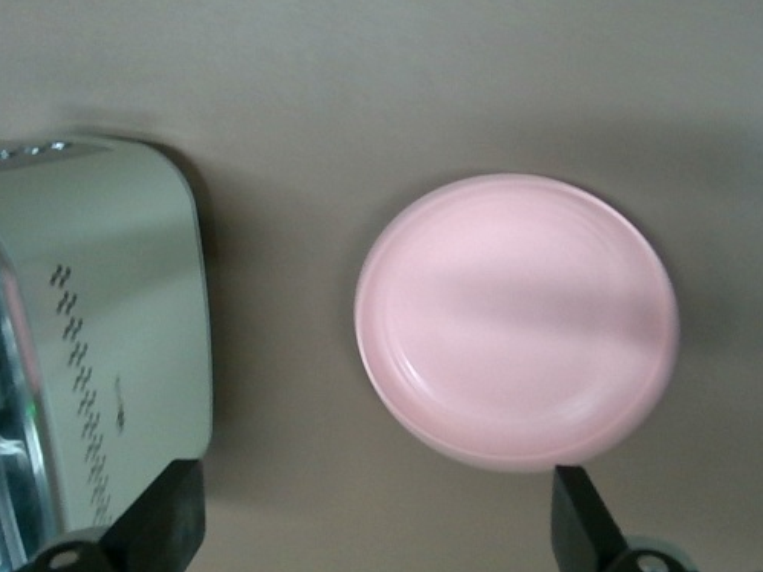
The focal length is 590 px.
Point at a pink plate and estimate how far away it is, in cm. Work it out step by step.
Pixel: (514, 312)
Edges: (355, 322), (676, 322)
Size in the image = 676 - 355 = 321 px
True size: about 20.9 cm
Distance from the camera = focal length * true size / size in the image = 590 * 20.9 / 321 = 38.4 cm
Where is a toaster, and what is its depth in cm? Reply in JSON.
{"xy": [66, 335], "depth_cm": 27.5}
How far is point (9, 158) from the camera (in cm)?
29.6
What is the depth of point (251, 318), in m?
0.43
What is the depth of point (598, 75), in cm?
34.5
